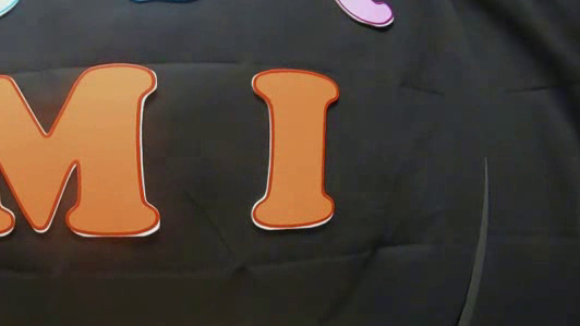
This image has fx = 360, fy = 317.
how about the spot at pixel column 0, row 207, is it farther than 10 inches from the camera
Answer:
Yes
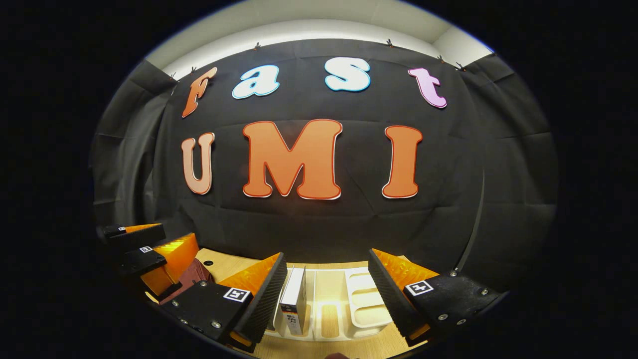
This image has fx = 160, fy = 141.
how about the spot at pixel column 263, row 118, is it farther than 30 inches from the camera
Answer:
No
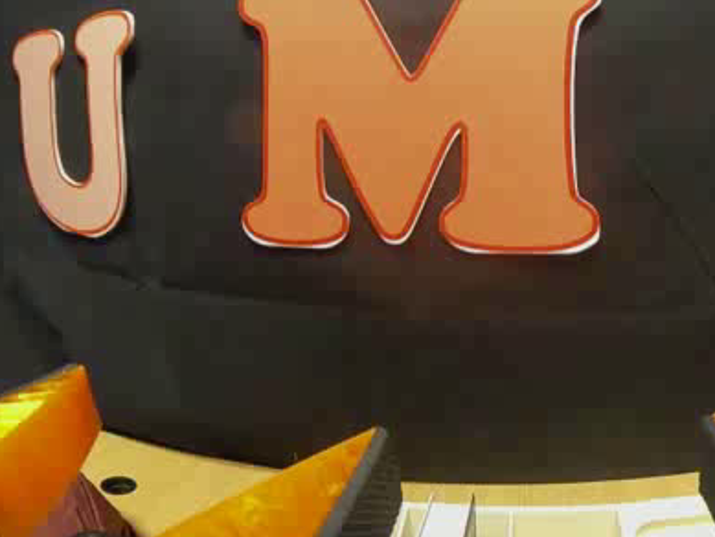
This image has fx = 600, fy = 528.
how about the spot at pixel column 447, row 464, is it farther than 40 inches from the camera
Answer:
No
